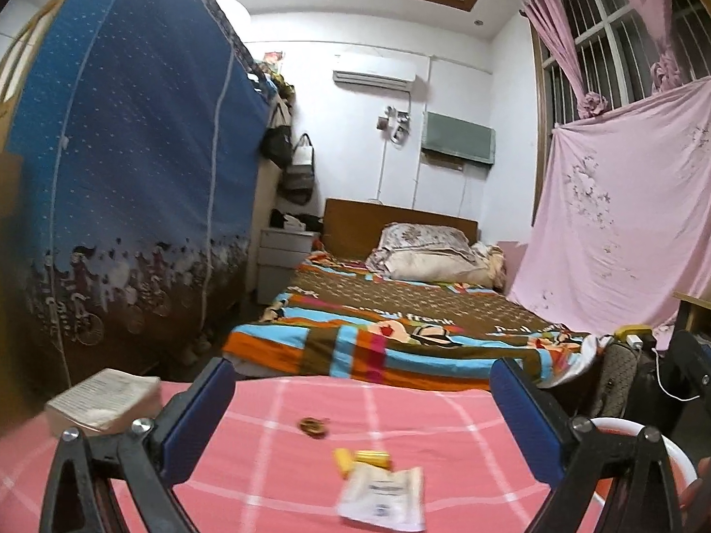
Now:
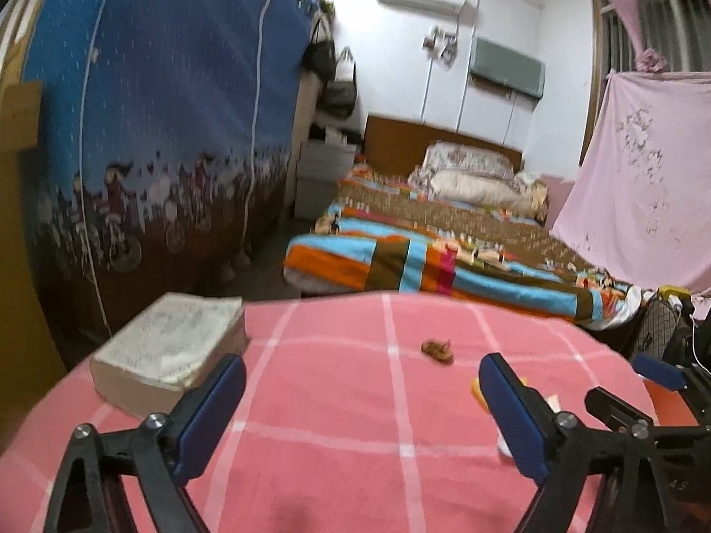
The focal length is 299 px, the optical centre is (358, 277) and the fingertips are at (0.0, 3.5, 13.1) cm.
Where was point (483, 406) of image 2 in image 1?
[340, 473]
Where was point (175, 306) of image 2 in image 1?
[109, 377]
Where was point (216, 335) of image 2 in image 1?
[133, 401]
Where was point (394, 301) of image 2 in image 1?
[291, 384]
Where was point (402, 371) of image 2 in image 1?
[272, 442]
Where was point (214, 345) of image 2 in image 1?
[129, 408]
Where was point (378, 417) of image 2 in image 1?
[238, 474]
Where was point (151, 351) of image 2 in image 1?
[86, 405]
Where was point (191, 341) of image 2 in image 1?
[115, 402]
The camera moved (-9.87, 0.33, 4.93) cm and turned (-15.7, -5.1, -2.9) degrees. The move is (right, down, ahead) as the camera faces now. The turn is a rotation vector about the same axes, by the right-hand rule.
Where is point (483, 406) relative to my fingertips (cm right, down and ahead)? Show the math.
Same point in image 1: (340, 473)
Lens distortion: too large to triangulate
Depth by eye: about 20.3 cm
Right of the camera: about 9.7 cm
Down from the camera: about 10.1 cm
Offset = (right, down, depth) - fingertips = (9.7, 10.1, 20.3) - (0.0, 3.5, 13.1) = (9.7, 6.6, 7.2) cm
If I closed now, would that point be between the fingertips? no
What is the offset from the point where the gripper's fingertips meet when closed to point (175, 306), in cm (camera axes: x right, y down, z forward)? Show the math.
Same point in image 1: (109, 377)
Lens distortion: too large to triangulate
Depth by eye: about 23.6 cm
Right of the camera: about -16.9 cm
Down from the camera: about 2.7 cm
Offset = (right, down, depth) - fingertips = (-16.9, 2.7, 23.6) - (0.0, 3.5, 13.1) = (-16.9, -0.8, 10.5) cm
If I closed now, would that point be between the fingertips? no
